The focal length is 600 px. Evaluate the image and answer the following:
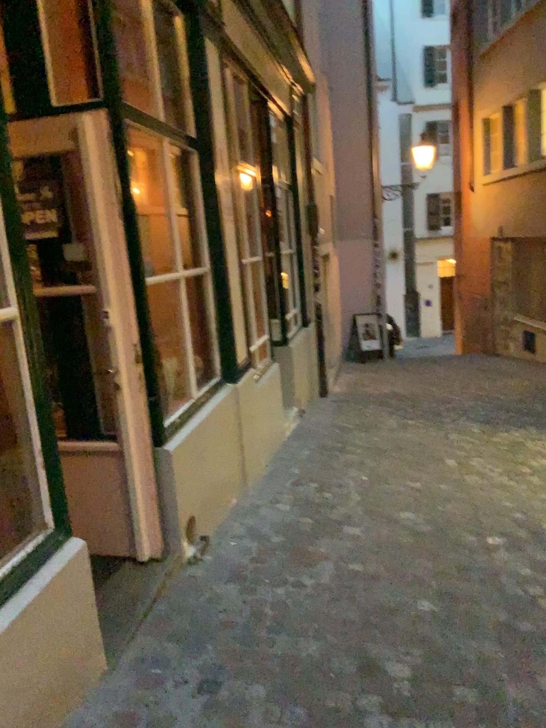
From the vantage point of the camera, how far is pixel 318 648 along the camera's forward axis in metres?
2.27

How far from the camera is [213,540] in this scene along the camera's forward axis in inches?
130

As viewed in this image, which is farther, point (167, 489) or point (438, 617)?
point (167, 489)

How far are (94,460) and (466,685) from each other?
1.86m

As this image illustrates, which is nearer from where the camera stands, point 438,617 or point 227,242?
point 438,617

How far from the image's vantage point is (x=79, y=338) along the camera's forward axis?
2902mm

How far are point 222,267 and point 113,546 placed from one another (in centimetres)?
187

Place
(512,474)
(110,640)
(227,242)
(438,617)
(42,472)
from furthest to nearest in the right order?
(512,474)
(227,242)
(438,617)
(110,640)
(42,472)

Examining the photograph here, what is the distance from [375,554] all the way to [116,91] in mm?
2540

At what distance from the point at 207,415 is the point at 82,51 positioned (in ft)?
6.44

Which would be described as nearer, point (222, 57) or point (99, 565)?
point (99, 565)

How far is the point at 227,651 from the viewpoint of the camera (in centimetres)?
226

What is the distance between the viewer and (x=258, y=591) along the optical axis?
2725mm

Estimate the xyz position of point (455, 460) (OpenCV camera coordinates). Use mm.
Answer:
(1427, 815, 4668)

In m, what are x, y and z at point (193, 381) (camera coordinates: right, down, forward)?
(-0.51, 0.16, 3.86)

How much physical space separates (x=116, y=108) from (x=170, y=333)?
63.4 inches

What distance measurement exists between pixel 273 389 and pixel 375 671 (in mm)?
2904

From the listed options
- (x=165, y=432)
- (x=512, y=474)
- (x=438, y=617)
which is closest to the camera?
(x=438, y=617)

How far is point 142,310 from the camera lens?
2773mm

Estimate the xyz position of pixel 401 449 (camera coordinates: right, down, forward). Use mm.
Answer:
(1075, 776, 4988)

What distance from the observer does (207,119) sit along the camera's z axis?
375 cm

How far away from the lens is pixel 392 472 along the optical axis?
4.46 meters

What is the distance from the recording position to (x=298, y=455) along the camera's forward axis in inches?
194
